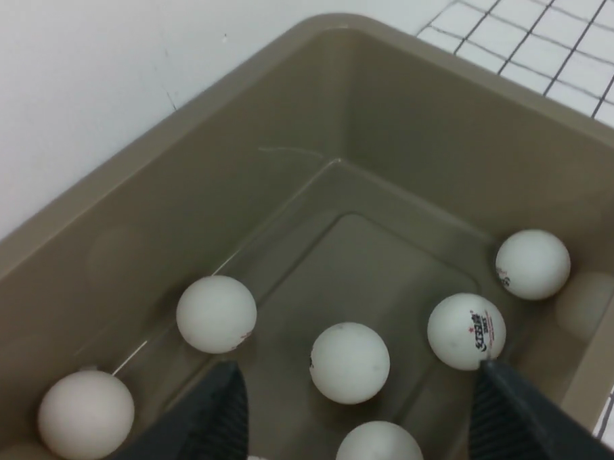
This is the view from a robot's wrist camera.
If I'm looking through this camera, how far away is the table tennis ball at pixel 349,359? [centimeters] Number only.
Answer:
29
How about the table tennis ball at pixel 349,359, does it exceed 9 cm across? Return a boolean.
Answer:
false
